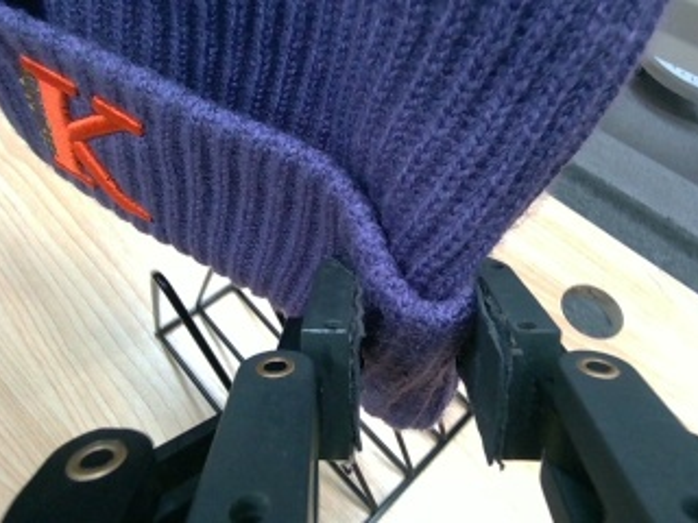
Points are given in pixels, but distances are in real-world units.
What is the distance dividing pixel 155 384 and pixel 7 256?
170 mm

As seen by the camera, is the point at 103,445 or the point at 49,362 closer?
the point at 103,445

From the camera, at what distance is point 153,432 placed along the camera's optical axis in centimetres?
30.0

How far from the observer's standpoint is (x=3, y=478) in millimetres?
283

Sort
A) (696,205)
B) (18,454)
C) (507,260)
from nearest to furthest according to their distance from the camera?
(18,454)
(507,260)
(696,205)

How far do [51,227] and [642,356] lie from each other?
0.47 metres

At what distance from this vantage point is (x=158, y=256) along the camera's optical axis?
38.0 cm

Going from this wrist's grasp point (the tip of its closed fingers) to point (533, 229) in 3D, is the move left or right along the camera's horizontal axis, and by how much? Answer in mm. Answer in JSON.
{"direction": "right", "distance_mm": 148}

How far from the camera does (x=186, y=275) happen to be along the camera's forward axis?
36.9 centimetres

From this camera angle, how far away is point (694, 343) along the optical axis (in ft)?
1.15

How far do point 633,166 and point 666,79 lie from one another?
1.327 feet

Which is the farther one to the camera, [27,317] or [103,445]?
[27,317]

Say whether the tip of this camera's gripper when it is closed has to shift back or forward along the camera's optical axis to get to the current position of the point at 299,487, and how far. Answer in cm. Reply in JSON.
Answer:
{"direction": "back", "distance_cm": 6.2}

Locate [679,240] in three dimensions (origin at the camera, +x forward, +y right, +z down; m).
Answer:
(1.168, 0.846, -0.053)

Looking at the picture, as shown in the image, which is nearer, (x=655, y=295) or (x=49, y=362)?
(x=49, y=362)

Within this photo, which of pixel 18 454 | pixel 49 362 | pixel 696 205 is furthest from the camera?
pixel 696 205

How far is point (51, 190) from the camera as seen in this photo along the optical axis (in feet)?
1.36

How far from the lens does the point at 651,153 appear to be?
53.47 inches

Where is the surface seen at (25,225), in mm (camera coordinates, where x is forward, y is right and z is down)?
(392, -262, -29)

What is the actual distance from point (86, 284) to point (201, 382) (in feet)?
0.41

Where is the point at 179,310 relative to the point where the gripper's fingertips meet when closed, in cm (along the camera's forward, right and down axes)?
(23.5, -13.5, 2.7)

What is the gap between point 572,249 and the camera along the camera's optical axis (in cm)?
39.8

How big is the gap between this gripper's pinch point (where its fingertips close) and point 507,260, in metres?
0.30

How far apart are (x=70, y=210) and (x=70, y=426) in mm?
188

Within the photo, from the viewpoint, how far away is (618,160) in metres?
1.34

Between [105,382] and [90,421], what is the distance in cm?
2.6

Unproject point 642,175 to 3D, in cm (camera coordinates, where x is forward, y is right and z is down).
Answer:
(129.9, 83.2, -24.4)
